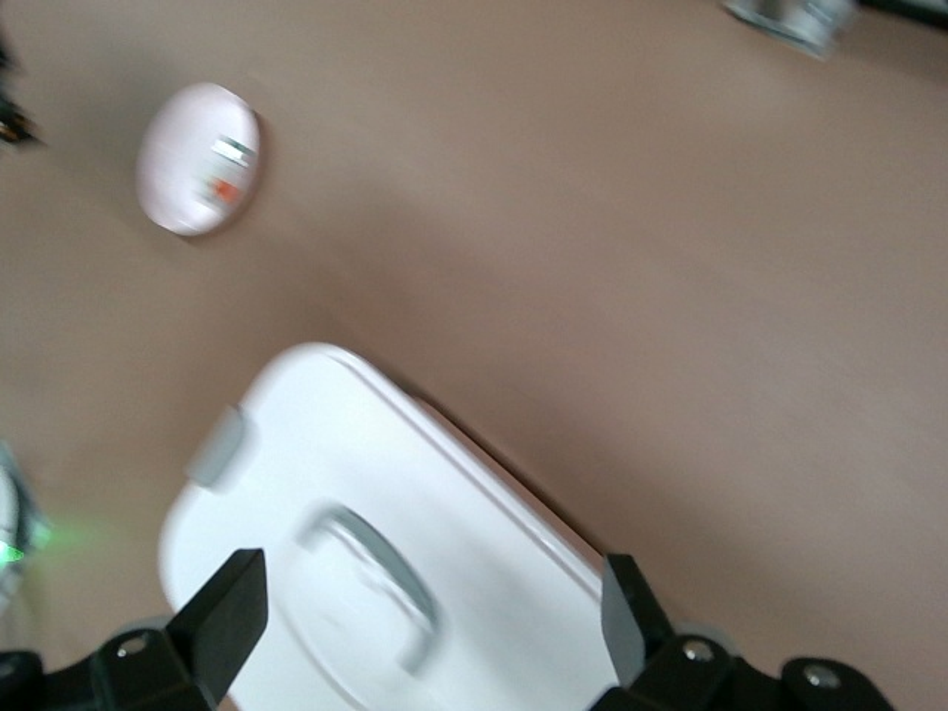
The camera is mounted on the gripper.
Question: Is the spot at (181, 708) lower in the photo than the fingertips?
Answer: Yes.

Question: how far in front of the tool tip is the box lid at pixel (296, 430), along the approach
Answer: Around 239 mm to go.

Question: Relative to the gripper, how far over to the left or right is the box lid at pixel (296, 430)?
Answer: From here, 114 mm left.

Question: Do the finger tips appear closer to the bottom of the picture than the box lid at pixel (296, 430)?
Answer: Yes.

